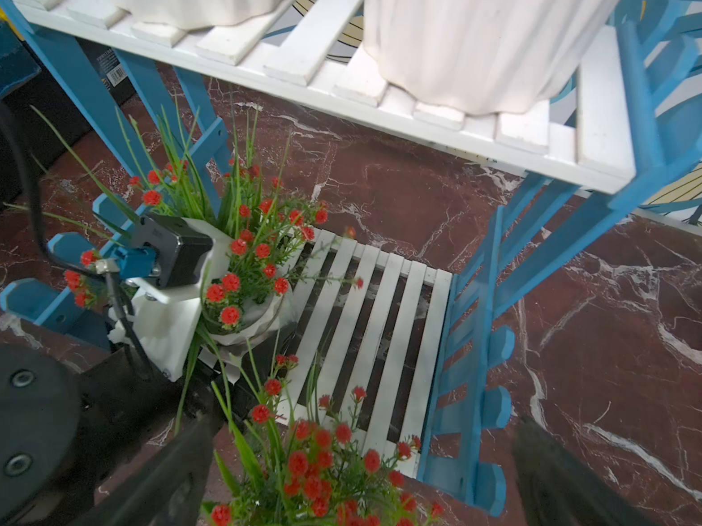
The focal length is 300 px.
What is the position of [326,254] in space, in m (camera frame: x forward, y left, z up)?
(0.384, 0.030, 0.010)

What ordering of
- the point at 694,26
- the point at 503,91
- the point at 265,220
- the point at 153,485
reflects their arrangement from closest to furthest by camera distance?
the point at 153,485 → the point at 503,91 → the point at 265,220 → the point at 694,26

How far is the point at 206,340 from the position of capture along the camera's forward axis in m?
0.203

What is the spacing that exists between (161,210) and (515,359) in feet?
1.239

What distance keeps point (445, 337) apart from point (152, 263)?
284 mm

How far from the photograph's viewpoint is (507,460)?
0.302 m

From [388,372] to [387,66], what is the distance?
273mm

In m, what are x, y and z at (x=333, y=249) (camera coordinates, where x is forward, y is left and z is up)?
(0.388, 0.022, 0.017)

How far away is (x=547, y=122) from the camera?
11.4cm

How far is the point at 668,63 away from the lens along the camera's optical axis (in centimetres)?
11.4

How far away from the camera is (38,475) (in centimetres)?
10.3

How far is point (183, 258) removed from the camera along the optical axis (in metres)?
0.171

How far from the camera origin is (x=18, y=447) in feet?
0.342

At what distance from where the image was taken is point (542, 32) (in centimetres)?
9.3

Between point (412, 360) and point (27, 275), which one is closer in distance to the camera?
point (412, 360)

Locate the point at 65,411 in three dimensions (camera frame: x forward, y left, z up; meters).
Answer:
(0.116, 0.106, -0.051)

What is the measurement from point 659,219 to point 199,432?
66.3cm

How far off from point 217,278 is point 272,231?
4.8 cm

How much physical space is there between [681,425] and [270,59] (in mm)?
509

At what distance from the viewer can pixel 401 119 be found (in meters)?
0.120

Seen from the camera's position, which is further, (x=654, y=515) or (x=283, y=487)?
(x=654, y=515)

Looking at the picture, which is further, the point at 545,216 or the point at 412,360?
the point at 412,360

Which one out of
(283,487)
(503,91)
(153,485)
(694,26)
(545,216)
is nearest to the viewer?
(153,485)
